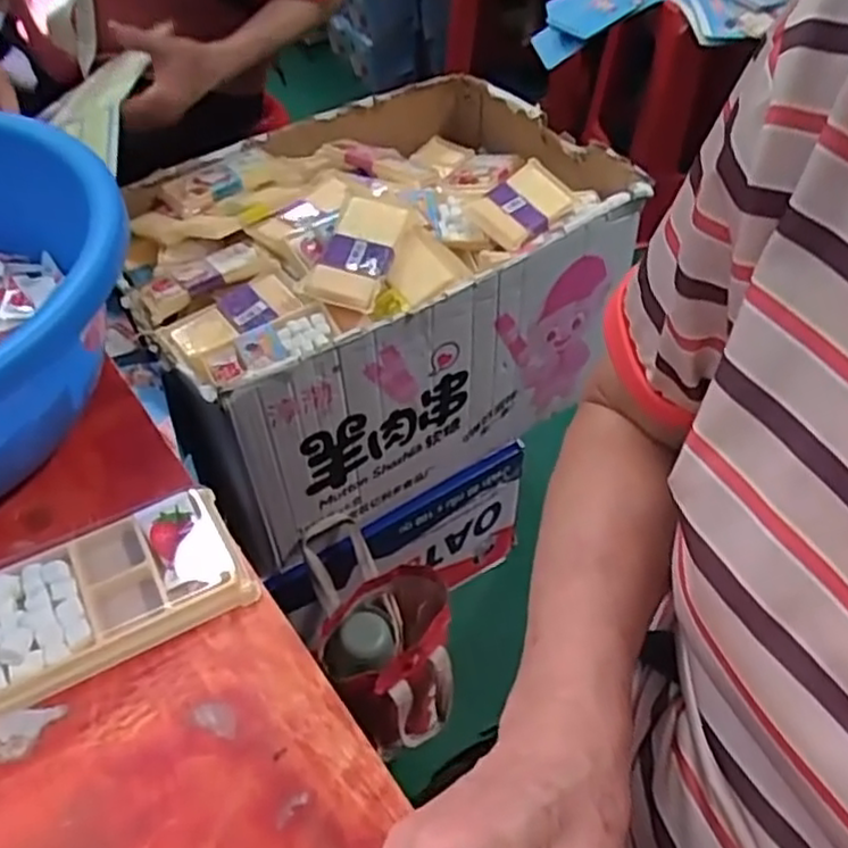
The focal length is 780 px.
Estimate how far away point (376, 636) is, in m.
0.847
